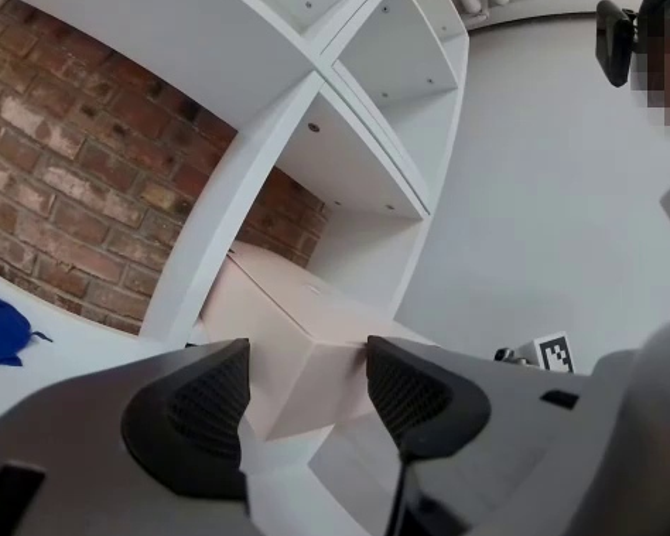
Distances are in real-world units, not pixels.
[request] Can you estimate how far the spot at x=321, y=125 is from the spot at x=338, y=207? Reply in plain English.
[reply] Looks like 25.0 cm.
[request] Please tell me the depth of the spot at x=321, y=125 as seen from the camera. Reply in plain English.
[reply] Approximately 19.9 cm.
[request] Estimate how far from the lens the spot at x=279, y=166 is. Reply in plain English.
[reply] 35.5 cm.
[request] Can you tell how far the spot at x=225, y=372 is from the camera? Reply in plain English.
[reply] 7.2 cm, roughly.
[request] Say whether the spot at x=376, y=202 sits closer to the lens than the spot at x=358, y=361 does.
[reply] No.
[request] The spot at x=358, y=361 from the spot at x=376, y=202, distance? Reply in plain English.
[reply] Looks like 29.2 cm.
